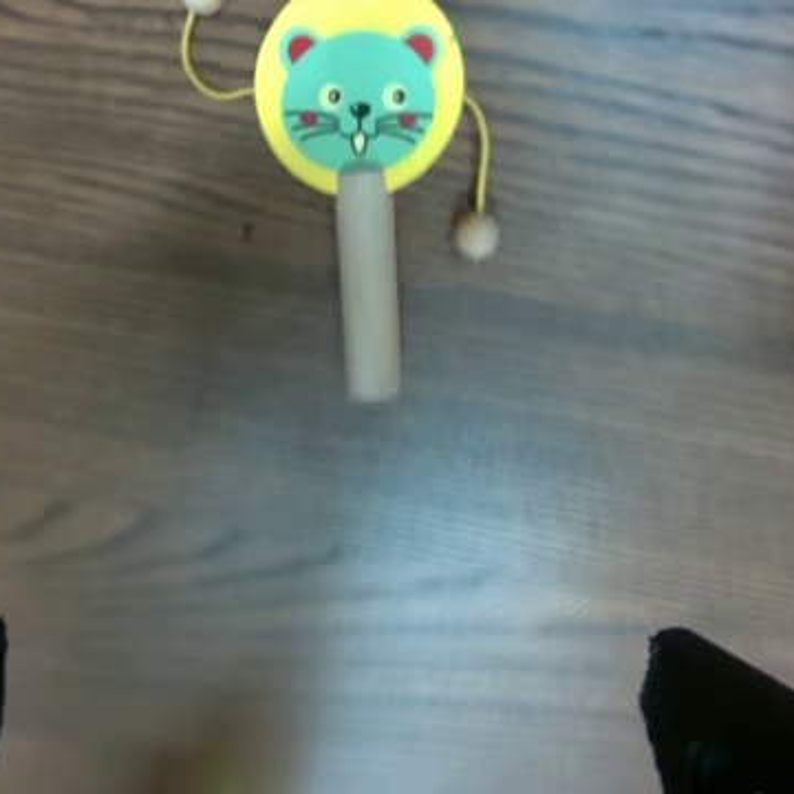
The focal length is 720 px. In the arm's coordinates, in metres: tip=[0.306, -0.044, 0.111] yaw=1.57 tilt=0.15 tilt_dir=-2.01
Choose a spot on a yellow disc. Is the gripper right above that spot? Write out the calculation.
Yellow disc: at (358, 78)
Spot straight below the gripper: (379, 380)
Error right in the picture ≈ -0.008 m
Error up in the picture ≈ 0.073 m
Picture right, in the arm's axes = (cos(yaw), sin(yaw)) = (cos(1.57), sin(1.57)) = (0.001, 1.000)
Picture up, in the arm's axes = (-sin(yaw), cos(yaw)) = (-1.000, 0.001)
Move = error right × picture right + error up × picture up = -0.008 × (0.001, 1.000) + 0.073 × (-1.000, 0.001) = (-0.073, -0.008) m
Goal = tip + move = (0.306, -0.044) + (-0.073, -0.008) = (0.233, -0.052) m
Length of the move = √((-0.073)² + (-0.008)²) = 0.073 m
Lined up (within 0.02 m)? 0.073 ≥ 0.02, so no
